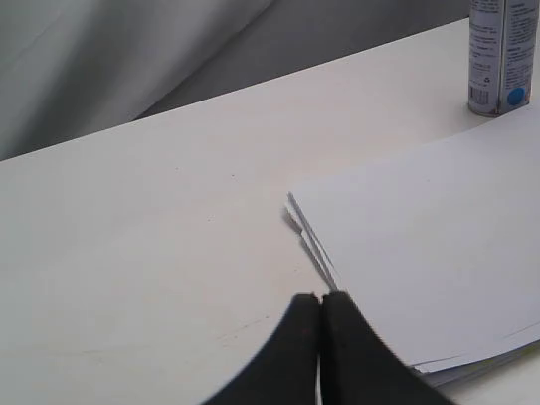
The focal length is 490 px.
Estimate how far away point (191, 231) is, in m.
0.435
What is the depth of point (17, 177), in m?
0.579
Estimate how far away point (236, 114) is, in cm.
61.2
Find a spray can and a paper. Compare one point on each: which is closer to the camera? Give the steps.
Spray can: pixel (504, 55), depth ~ 46.3 cm
Paper: pixel (477, 229), depth ~ 36.5 cm
Comparison: 36.5 < 46.3
Closer to the camera: paper
